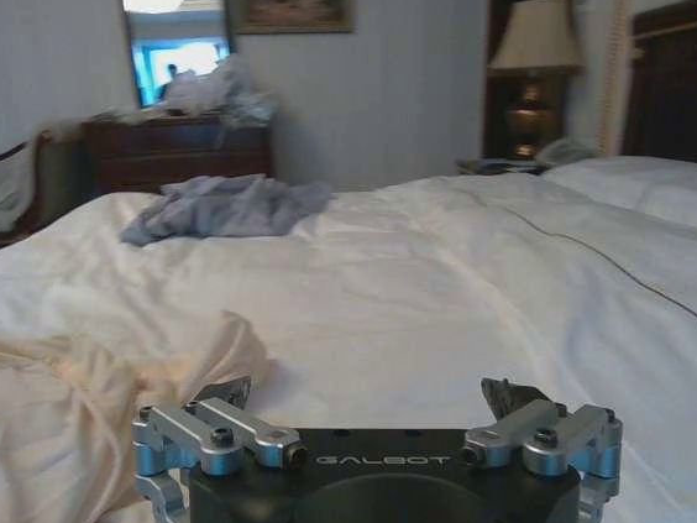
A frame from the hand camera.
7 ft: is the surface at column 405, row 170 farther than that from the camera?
Yes.
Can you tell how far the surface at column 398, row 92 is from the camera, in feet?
Approx. 11.9 ft.
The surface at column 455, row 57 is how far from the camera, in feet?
Approx. 11.8 ft.
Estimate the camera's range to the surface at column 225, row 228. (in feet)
Approx. 4.0 ft.
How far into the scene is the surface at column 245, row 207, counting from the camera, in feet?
Approx. 4.2 ft.
